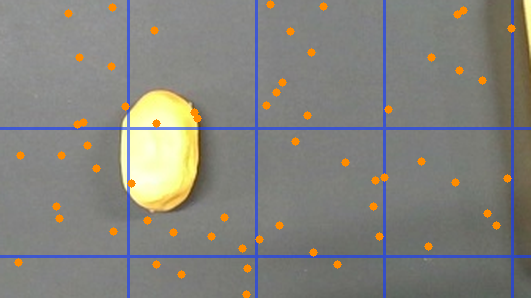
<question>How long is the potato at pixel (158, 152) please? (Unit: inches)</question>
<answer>around 3.7 inches</answer>
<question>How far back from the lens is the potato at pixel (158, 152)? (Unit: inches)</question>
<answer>around 18.1 inches</answer>
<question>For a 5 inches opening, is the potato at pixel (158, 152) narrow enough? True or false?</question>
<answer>true</answer>
